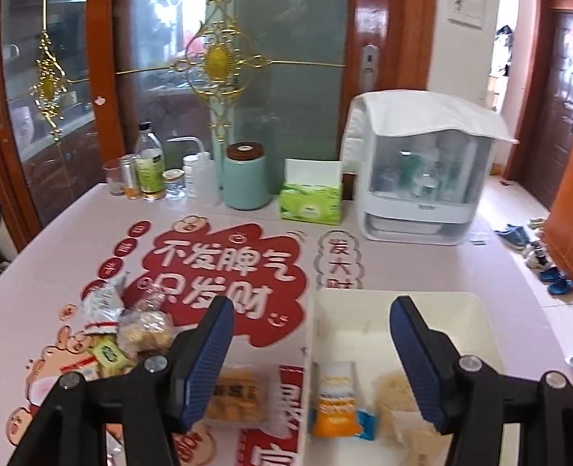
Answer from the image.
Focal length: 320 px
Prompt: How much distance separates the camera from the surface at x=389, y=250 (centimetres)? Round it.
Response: Its depth is about 60 centimetres.

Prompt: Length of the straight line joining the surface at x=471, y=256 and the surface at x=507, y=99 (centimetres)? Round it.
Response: About 288 centimetres, straight-line.

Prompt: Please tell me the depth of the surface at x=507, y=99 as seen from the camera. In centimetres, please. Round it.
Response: 236 centimetres or so.

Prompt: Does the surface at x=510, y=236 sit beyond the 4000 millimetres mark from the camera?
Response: No

